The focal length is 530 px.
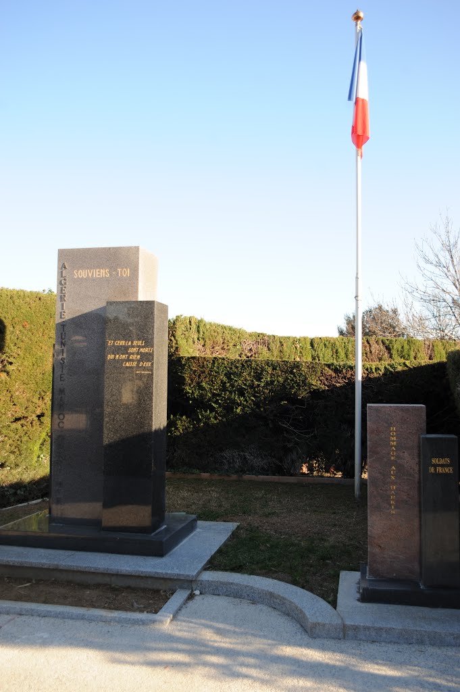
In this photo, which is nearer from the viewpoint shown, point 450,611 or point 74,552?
point 450,611

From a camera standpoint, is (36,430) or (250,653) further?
(36,430)

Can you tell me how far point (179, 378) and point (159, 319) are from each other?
5.41 meters

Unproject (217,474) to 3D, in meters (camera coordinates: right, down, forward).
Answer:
(-0.26, 2.56, 10.64)

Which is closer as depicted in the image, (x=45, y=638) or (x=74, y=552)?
(x=45, y=638)

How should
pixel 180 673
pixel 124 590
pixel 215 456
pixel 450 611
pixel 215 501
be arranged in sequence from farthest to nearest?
pixel 215 456, pixel 215 501, pixel 124 590, pixel 450 611, pixel 180 673

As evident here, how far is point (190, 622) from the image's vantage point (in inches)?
162

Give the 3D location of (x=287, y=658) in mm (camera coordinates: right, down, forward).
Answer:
(382, 2081, 3551)

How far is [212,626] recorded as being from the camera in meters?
4.03

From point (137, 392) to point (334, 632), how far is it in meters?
2.89

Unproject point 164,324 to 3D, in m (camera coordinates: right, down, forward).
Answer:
(-0.72, -0.23, 5.86)

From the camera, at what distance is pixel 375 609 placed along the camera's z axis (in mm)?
4094

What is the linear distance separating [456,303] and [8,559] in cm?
1605

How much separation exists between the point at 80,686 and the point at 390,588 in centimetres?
238

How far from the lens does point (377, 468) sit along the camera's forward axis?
4418 millimetres

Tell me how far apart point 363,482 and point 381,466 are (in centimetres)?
569

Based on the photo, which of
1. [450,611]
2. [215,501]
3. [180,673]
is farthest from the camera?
[215,501]

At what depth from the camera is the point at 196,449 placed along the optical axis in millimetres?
10969

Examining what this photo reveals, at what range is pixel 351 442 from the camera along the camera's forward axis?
1027cm

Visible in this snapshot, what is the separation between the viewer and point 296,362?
10516 mm

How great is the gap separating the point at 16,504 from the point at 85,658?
545 centimetres

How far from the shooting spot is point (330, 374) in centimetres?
1038

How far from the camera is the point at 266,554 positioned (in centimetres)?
549
